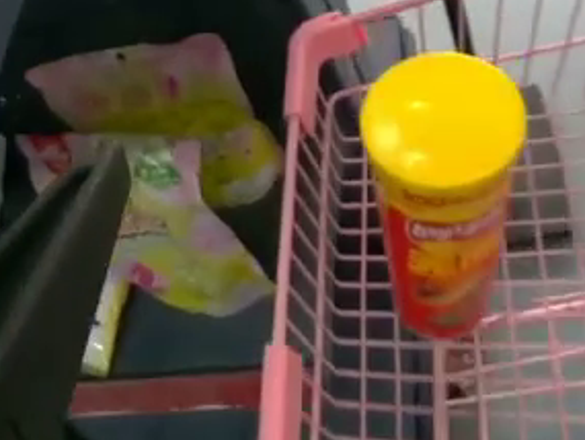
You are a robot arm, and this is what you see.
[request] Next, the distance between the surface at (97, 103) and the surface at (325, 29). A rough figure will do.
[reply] ~22 cm
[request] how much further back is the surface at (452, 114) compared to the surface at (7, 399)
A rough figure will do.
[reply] ~20 cm
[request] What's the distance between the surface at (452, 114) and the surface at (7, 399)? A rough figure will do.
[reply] ~24 cm
